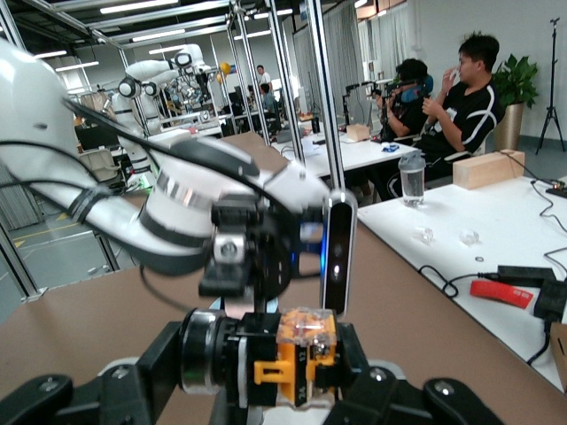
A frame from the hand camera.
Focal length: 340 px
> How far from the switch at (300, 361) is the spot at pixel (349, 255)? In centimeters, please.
20.8
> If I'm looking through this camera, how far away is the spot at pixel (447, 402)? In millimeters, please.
96
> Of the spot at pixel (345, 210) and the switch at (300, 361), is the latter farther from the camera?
No.
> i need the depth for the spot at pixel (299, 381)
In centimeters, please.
12.7
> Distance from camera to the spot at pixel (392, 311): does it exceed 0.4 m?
Yes.
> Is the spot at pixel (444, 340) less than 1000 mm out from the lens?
Yes.
